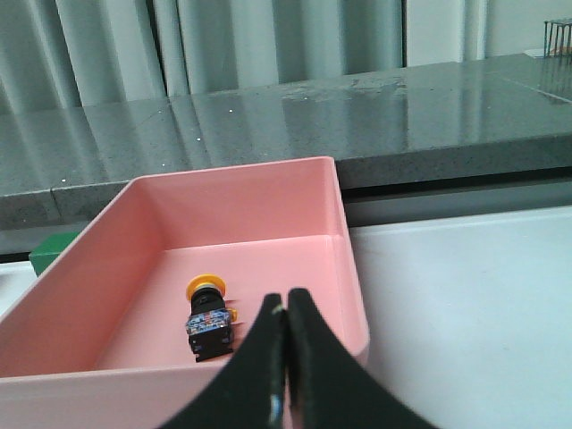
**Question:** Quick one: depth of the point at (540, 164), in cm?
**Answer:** 51.2

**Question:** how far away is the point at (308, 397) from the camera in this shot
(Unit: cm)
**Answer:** 6.9

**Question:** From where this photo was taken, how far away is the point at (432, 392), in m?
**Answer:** 0.317

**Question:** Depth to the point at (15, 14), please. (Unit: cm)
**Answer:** 109.0

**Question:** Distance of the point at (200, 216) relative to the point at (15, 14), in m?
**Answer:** 0.921

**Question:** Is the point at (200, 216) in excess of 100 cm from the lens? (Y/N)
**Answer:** N

